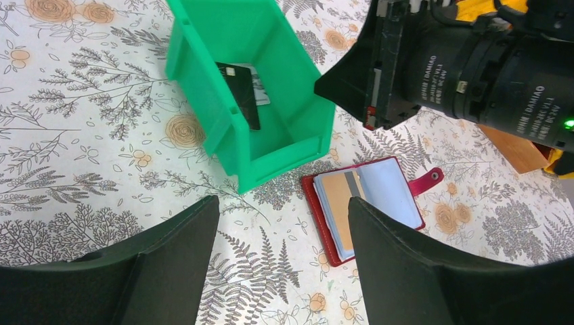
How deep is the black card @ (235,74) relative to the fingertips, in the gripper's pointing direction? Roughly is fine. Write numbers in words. Two hundred seventeen millimetres.
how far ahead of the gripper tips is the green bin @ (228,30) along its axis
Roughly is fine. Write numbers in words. Two hundred thirty-six millimetres.
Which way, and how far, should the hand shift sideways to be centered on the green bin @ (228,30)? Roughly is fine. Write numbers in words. Left sixty-four millimetres.
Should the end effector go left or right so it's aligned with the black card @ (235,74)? Left.
